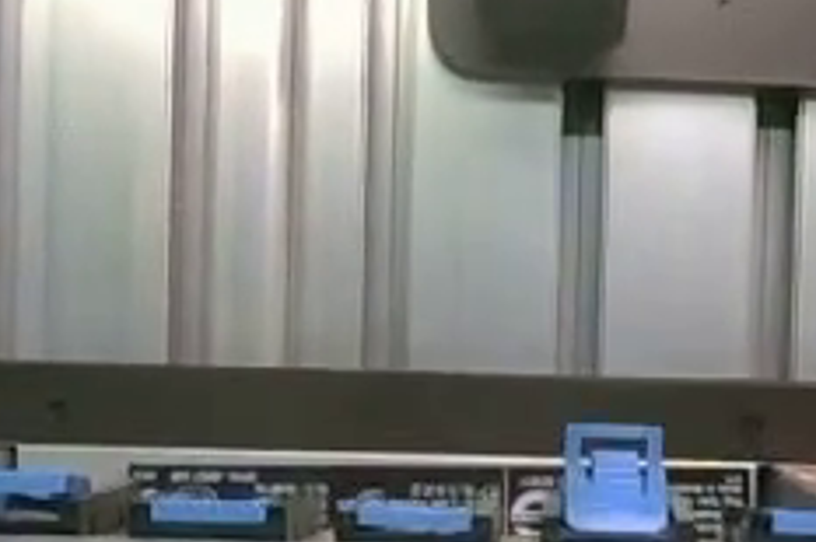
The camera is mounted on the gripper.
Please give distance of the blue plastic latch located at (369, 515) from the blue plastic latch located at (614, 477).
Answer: 27 millimeters.
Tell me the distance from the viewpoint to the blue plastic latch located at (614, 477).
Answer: 148 millimeters.
